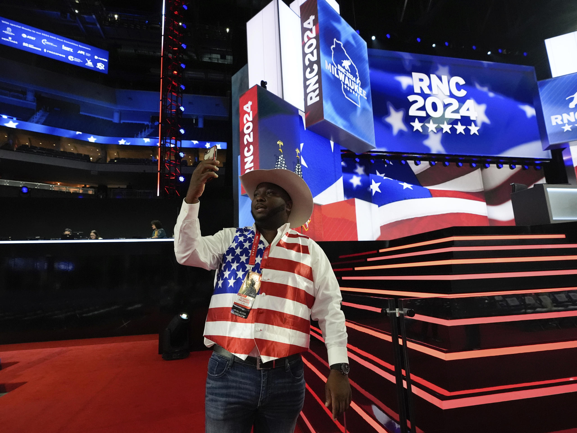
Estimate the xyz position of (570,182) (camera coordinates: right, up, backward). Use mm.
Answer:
(8744, 1046, -10064)

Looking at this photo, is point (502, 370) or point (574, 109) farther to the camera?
point (574, 109)

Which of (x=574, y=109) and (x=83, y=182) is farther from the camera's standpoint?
(x=83, y=182)

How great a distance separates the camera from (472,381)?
1.56m

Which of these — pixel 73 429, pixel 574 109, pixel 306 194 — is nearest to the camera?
pixel 306 194

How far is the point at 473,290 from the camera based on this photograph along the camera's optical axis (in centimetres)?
313

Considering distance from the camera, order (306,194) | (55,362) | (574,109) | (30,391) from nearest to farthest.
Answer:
(306,194), (30,391), (55,362), (574,109)

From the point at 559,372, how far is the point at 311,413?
5.23 feet

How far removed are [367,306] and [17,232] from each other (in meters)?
14.6

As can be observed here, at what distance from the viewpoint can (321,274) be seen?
140 cm

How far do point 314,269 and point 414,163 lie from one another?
31.6ft

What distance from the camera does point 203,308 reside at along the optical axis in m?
5.78

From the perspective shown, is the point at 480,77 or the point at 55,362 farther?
the point at 480,77

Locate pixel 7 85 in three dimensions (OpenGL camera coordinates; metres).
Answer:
(-14.07, 6.54, -16.88)

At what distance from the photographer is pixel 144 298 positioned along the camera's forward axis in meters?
6.57

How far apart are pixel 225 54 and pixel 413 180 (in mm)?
11134

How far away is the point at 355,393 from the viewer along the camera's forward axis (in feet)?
6.38

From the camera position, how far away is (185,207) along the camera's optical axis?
1.30m

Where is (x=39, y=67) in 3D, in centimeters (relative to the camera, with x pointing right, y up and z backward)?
(-1272, 763, -1718)

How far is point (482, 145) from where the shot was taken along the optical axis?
1020 centimetres

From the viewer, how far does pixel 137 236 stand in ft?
42.1

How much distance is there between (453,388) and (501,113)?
1164 centimetres

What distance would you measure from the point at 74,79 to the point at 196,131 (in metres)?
6.71
